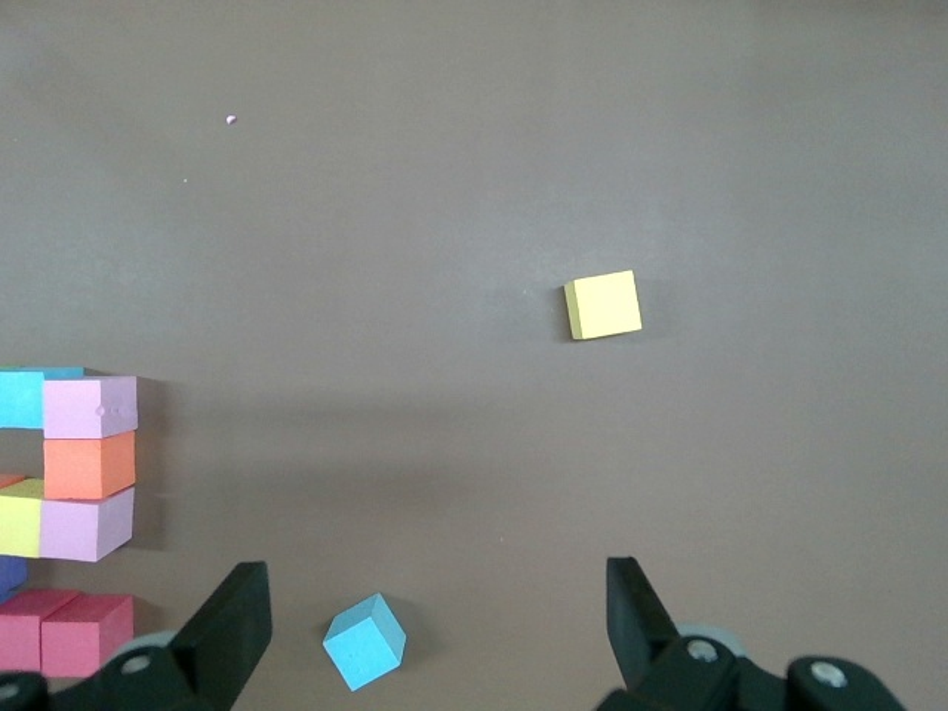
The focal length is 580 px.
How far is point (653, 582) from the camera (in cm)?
63.8
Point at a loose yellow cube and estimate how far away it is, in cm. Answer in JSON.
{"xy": [603, 305], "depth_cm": 55.5}
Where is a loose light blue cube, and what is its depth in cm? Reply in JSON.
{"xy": [366, 642], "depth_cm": 58.7}
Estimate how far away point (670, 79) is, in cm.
60.5
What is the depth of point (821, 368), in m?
0.621
